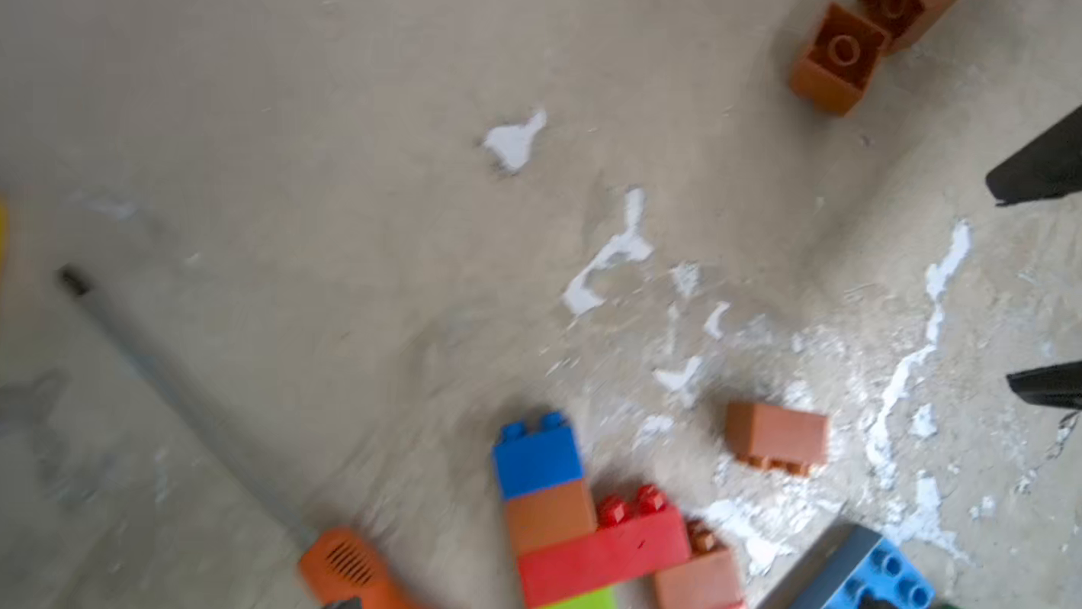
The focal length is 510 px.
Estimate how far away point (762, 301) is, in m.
0.238
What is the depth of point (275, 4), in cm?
23.0
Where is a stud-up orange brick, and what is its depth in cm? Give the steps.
Position in the image: (773, 436)
Endpoints: (771, 468), (781, 407)
Size in the image = sqrt((781 - 771)**2 + (468 - 407)**2) = 62 px
Real size ~ 2.3 cm
Depth = focal length * real size / size in the image = 510 * 2.3 / 62 = 18.9 cm
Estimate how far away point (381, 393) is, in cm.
21.8
